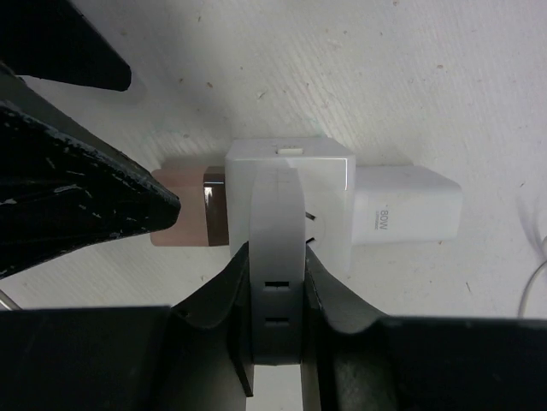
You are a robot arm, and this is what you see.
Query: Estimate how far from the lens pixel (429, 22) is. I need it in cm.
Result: 18.7 centimetres.
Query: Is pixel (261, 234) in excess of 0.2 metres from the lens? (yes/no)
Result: No.
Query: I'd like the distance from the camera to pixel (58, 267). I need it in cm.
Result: 21.6 centimetres.
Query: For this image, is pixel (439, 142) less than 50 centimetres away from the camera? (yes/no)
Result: Yes.
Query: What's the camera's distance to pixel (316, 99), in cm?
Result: 19.5 centimetres.
